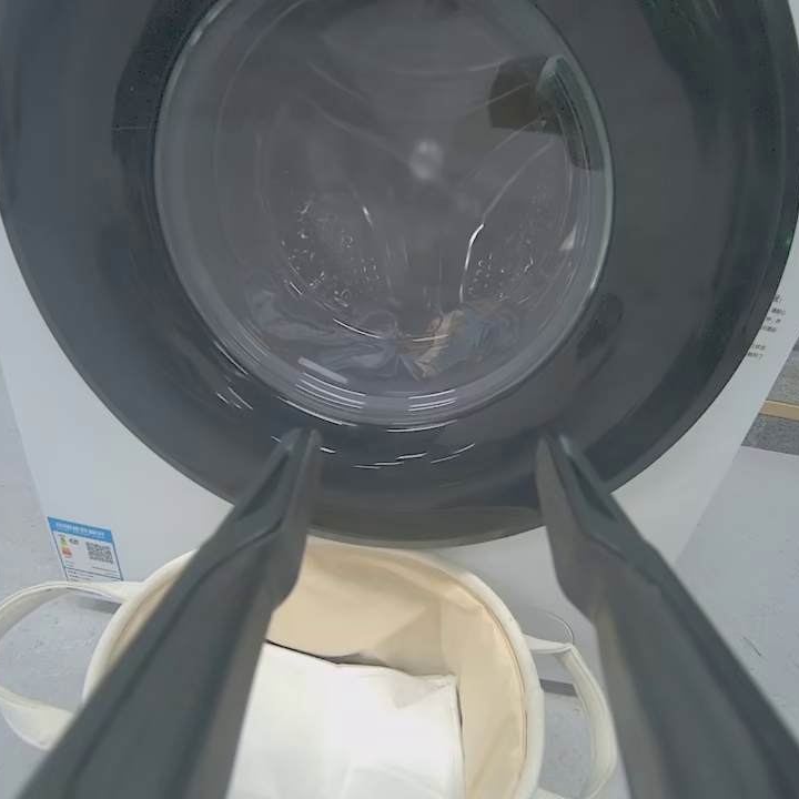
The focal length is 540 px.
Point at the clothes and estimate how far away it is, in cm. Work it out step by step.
Location: (430, 341)
Opposite edges: (256, 328), (508, 347)
Span in the image = √((508 - 256)² + (347 - 328)²) = 253 px
Actual span ≈ 21.0 cm
Distance from the camera = focal length · actual span / span in the image = 540 · 21.0 / 253 = 44.8 cm
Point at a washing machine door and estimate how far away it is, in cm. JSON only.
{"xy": [72, 279], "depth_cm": 36.0}
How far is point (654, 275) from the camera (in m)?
0.342
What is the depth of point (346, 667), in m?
0.500
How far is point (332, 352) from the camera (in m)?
0.479
